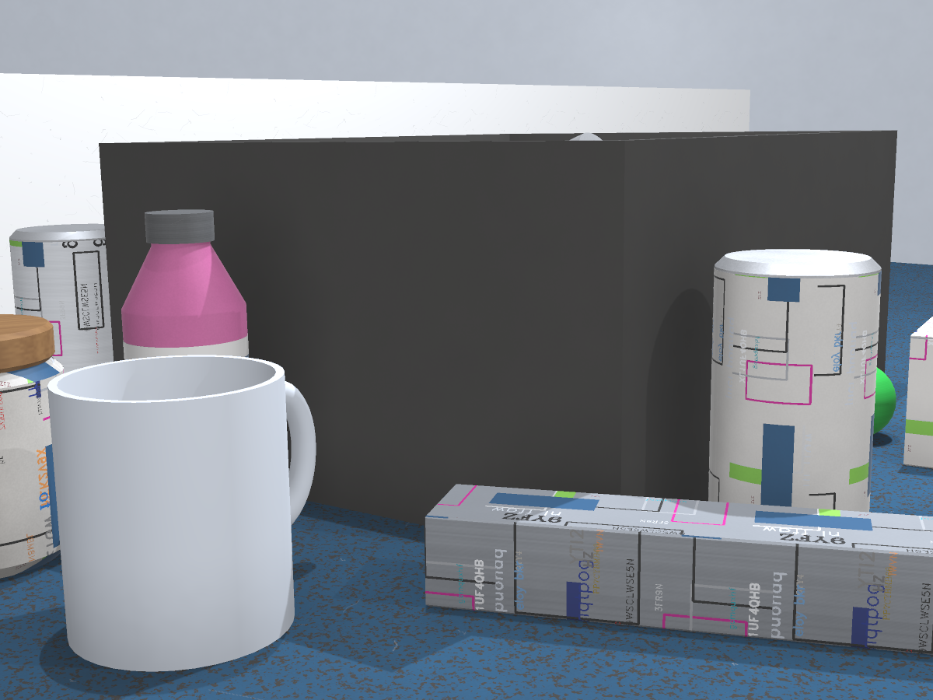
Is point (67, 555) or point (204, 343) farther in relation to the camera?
point (204, 343)

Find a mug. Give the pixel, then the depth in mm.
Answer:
(178, 507), 386 mm

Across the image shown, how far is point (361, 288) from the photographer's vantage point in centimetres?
53.5

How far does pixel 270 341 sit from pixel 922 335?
0.33 meters

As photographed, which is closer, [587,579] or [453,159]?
[587,579]

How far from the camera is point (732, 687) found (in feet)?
1.24

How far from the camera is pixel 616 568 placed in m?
0.42

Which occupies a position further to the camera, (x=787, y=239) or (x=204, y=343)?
(x=787, y=239)

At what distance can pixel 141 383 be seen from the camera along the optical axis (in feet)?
1.48

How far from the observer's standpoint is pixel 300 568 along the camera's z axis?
48.6cm

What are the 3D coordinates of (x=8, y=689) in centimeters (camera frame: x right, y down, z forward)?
(-14.7, 10.9, 38.4)

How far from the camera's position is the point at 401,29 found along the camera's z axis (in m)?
3.56

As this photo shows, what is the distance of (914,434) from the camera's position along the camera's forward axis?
0.61 meters

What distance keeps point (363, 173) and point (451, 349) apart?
87mm

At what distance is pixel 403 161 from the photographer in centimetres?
51.1

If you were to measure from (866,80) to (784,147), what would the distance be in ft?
10.14

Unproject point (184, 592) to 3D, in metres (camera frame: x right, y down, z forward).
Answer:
(-0.093, 0.079, 0.392)

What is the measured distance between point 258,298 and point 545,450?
167mm
